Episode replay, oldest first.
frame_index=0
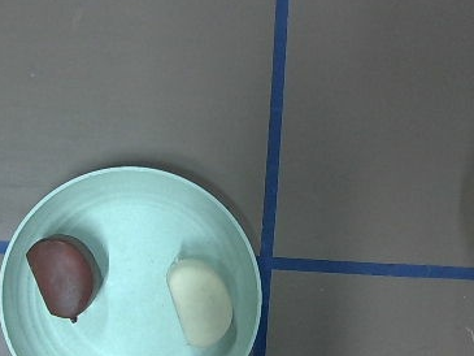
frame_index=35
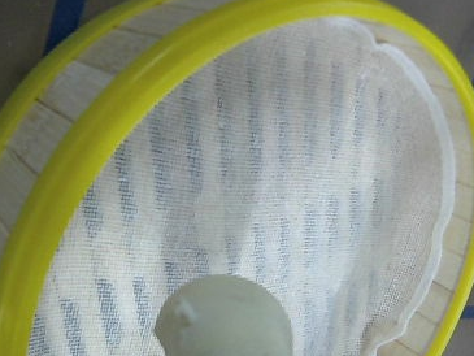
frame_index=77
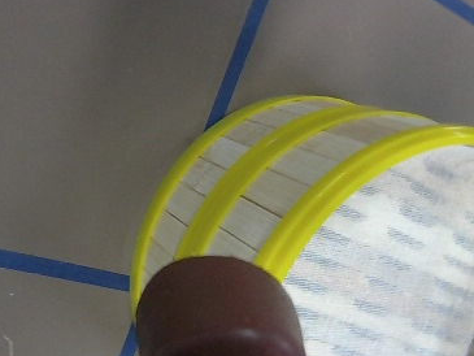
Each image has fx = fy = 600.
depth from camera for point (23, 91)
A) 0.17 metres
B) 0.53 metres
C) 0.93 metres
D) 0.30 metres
D) 0.30 metres
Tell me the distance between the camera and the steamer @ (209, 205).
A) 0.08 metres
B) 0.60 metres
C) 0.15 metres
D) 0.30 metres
D) 0.30 metres
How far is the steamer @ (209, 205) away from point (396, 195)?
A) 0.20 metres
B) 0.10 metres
B) 0.10 metres
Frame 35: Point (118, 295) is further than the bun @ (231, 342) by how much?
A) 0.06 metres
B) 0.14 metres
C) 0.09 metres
A) 0.06 metres
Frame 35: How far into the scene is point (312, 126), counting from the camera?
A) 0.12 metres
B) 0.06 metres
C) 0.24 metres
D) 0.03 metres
C) 0.24 metres
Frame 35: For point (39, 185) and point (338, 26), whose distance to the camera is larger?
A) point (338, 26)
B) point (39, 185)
A) point (338, 26)
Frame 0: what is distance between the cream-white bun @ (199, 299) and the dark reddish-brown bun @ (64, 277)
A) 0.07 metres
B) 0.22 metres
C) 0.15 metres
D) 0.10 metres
D) 0.10 metres
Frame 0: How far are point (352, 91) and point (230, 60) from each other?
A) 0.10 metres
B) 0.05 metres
A) 0.10 metres
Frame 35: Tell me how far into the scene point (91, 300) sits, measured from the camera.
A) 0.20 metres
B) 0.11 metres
A) 0.20 metres
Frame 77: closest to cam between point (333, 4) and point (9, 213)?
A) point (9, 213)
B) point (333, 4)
A) point (9, 213)
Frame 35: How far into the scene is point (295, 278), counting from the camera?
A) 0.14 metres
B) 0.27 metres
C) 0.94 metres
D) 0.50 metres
B) 0.27 metres
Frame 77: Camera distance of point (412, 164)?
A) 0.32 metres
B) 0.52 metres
A) 0.32 metres
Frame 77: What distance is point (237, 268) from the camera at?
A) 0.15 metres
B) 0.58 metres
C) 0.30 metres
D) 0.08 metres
A) 0.15 metres
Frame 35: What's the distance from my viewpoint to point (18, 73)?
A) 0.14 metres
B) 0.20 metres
B) 0.20 metres
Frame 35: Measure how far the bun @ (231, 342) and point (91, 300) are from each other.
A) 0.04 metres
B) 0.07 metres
B) 0.07 metres
